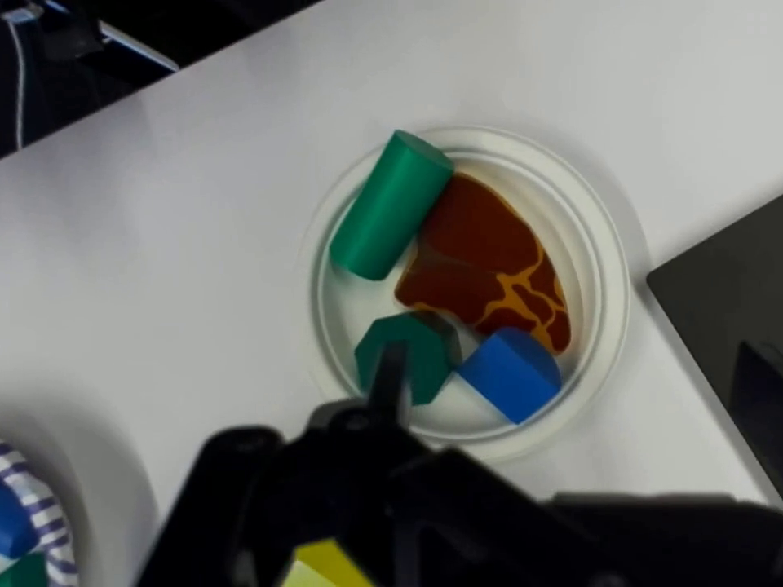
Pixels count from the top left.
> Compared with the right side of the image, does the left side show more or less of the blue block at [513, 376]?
less
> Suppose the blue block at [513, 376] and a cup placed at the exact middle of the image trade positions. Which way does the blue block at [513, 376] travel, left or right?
left
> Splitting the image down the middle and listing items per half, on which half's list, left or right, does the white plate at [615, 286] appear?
right
